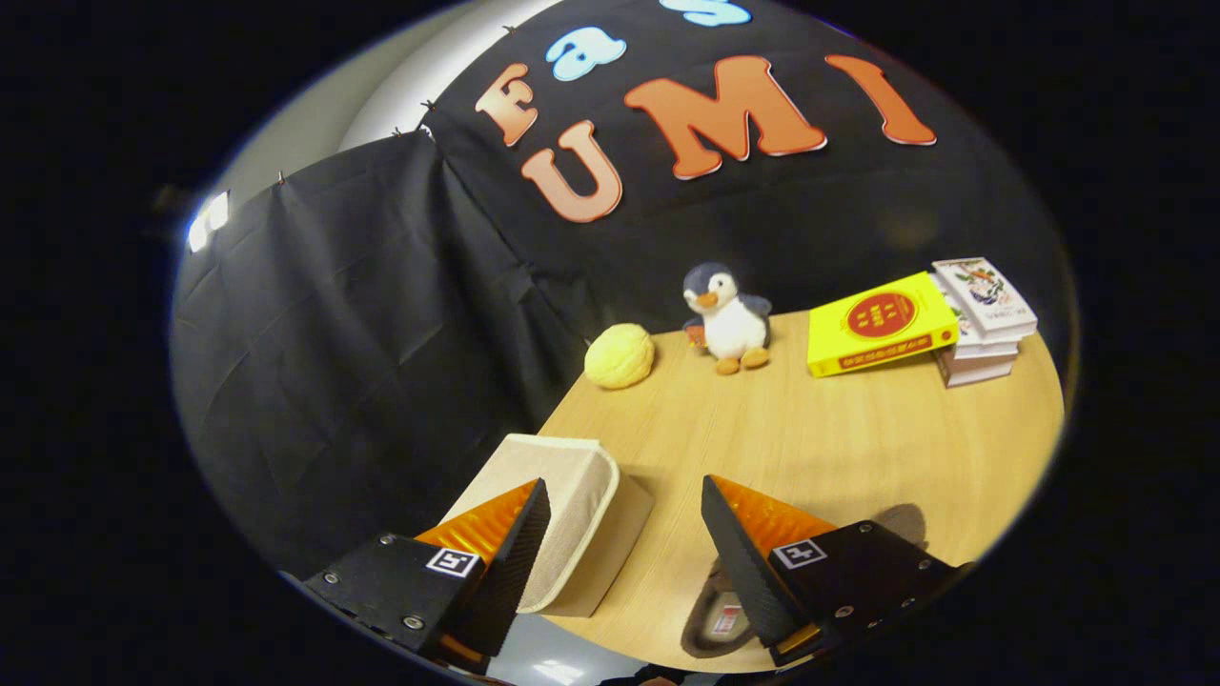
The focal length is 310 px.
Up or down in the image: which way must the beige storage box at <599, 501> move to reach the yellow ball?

Up

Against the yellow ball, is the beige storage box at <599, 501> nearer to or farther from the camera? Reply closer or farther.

Closer

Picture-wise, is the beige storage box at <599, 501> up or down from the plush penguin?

Down

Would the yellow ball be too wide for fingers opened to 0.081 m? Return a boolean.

True

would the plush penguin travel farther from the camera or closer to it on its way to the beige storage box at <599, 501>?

Closer

